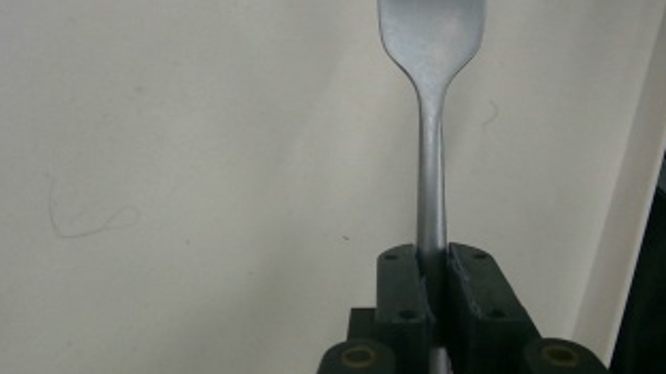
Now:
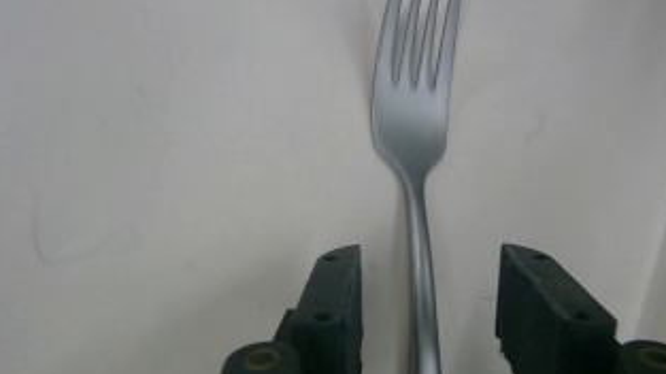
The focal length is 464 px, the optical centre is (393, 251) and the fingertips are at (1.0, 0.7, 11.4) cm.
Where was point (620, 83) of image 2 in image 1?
[568, 77]
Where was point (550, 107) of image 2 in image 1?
[505, 98]
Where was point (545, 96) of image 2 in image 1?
[501, 88]
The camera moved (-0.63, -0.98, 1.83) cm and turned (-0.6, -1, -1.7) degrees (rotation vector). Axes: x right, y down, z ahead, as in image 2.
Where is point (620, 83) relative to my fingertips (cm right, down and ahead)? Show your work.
Same point in image 1: (568, 77)
Lens distortion: small
Without the rotation = (568, 77) rotated by (0.6, 1, 1.7) degrees = (583, 76)
Shift in x = 583 − 620 = -37 px
Pixels from centre = 583 − 393 = 190 px
Depth = (focal length × move right − pixels from centre × move ahead) ÷ shift = (464 × (-0.63) − 190 × 1.83) ÷ (-37) = (-292.32 − 347.7) ÷ (-37) = -640.02 ÷ (-37) = 17.3 cm
Right of the camera = (x − centre x) × depth ÷ focal length = (620 − 393) × 17.3 ÷ 464 = 8.5 cm
Down from the camera = (y − centre y) × depth ÷ focal length = (83 − 251) × 17.3 ÷ 464 = -6.3 cm
From the fingertips = (right, down, depth) − fingertips = (8.5, -6.3, 17.3) − (1.0, 0.7, 11.4) = (7.5, -7.0, 5.9) cm
If I closed now, would that point be between the fingertips? no
